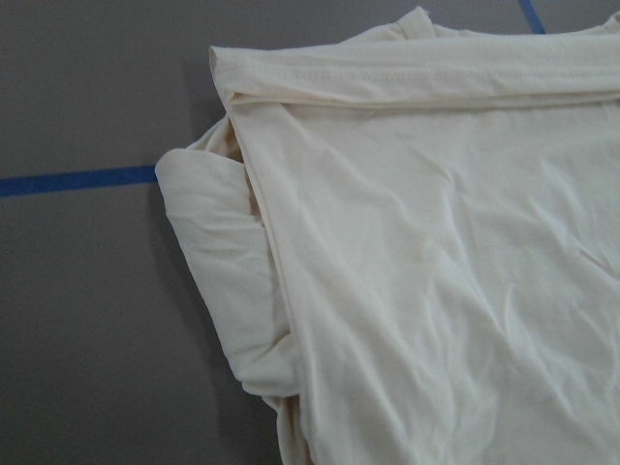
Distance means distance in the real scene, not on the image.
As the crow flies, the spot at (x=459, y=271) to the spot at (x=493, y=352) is 41 mm.
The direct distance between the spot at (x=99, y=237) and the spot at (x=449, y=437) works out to 187 mm.
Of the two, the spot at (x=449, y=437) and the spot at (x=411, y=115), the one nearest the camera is the spot at (x=449, y=437).
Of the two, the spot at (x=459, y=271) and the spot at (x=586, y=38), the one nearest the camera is the spot at (x=459, y=271).
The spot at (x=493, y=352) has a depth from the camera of 214 mm.
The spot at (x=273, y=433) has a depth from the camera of 197 mm.
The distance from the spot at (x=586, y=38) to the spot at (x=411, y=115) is 148 mm.
